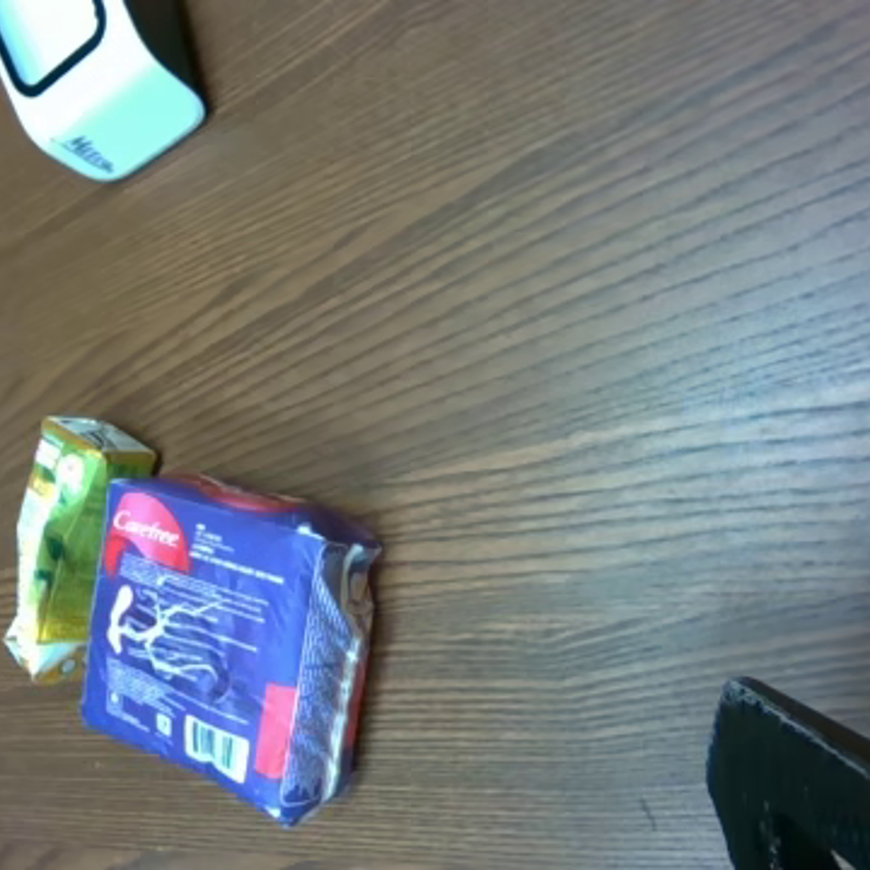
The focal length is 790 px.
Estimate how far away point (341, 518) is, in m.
0.352
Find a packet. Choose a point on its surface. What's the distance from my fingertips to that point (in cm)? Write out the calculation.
Where the fingertips would meet: at (324, 719), depth ≈ 9.5 cm
Packet: at (88, 455), depth ≈ 40.0 cm
Ahead = object depth - fingertip depth = 40.0 - 9.5 = 30.5 cm
Right of the fingertips ≈ -12.1 cm
Down from the fingertips ≈ -2.2 cm
Straight-line distance = √(ahead² + right² + down²) = √(30.5² + (-12.1)² + (-2.2)²) = 32.9 cm
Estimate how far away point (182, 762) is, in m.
0.333
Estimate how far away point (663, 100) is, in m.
0.300
